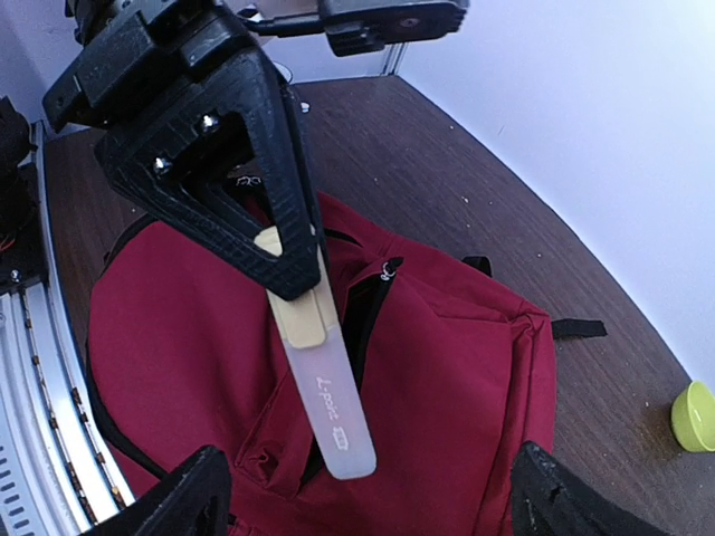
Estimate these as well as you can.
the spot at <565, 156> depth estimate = 58.0 centimetres
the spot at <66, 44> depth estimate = 34.2 centimetres
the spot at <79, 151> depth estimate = 40.0 centimetres
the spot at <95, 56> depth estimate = 8.1 centimetres
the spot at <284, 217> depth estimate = 11.9 centimetres
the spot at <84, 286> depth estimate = 30.4 centimetres
